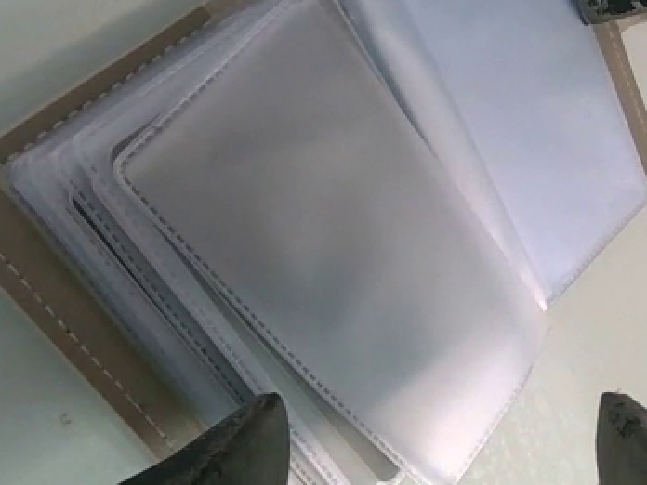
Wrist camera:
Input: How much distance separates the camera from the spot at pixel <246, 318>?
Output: roughly 14.7 centimetres
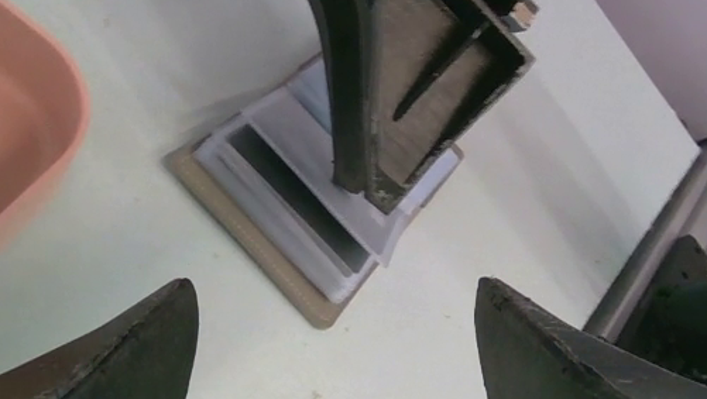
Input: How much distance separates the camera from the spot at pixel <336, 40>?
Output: roughly 26.7 centimetres
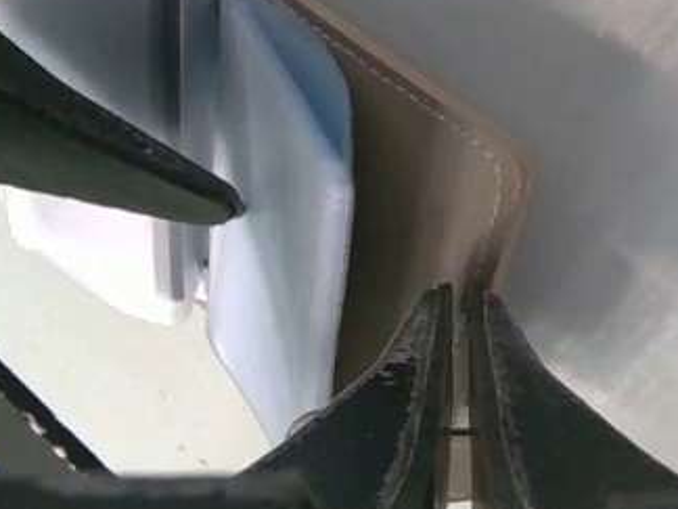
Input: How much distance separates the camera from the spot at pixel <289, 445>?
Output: roughly 8.7 centimetres
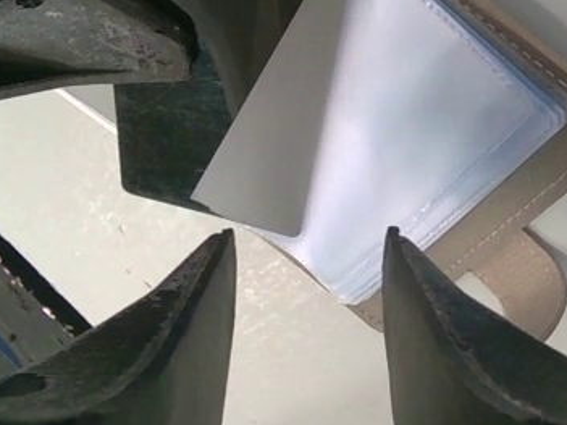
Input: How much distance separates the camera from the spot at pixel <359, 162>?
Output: roughly 17.1 centimetres
